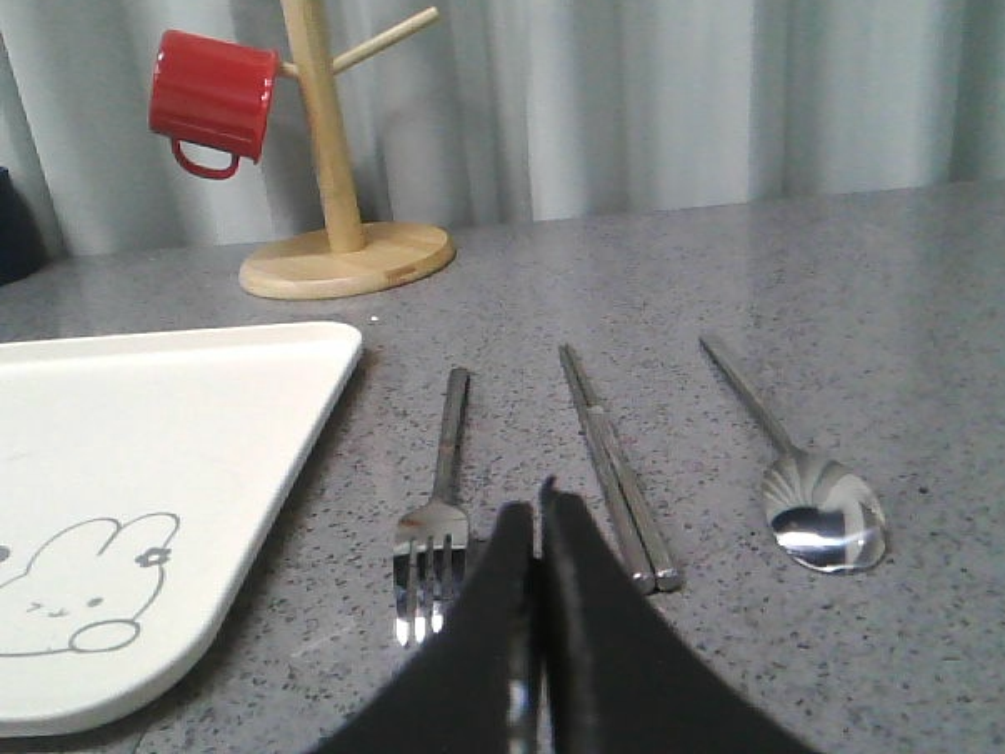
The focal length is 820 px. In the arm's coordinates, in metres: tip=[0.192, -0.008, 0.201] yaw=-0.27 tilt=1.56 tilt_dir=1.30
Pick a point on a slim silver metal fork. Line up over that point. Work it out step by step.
Slim silver metal fork: pixel (437, 512)
Going straight down, the gripper lands: below the image
Error right in the image: about -0.043 m
Error up in the image: about 0.139 m
Image right, in the arm's axes = (cos(yaw), sin(yaw)) = (cos(-0.27), sin(-0.27)) = (0.964, -0.267)
Image up, in the arm's axes = (-sin(yaw), cos(yaw)) = (0.267, 0.964)
Move = error right * image right + error up * image up = -0.043 * (0.964, -0.267) + 0.139 * (0.267, 0.964) = (-0.004, 0.145) m
Goal = tip + move = (0.192, -0.008) + (-0.004, 0.145) = (0.188, 0.137) m
Length of the move = sqrt((-0.004)^2 + 0.145^2) = 0.145 m
Lined up to begin with (within 0.02 m)? 0.145 >= 0.02, so no
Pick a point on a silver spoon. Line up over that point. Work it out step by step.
Silver spoon: pixel (800, 487)
Going straight down, the gripper lands: below the image
Error right in the image: about 0.080 m
Error up in the image: about 0.148 m
Image right, in the arm's axes = (cos(yaw), sin(yaw)) = (cos(-0.27), sin(-0.27)) = (0.964, -0.267)
Image up, in the arm's axes = (-sin(yaw), cos(yaw)) = (0.267, 0.964)
Move = error right * image right + error up * image up = 0.080 * (0.964, -0.267) + 0.148 * (0.267, 0.964) = (0.117, 0.121) m
Goal = tip + move = (0.192, -0.008) + (0.117, 0.121) = (0.309, 0.113) m
Length of the move = sqrt(0.117^2 + 0.121^2) = 0.168 m
Lined up to begin with (within 0.02 m)? 0.168 >= 0.02, so no
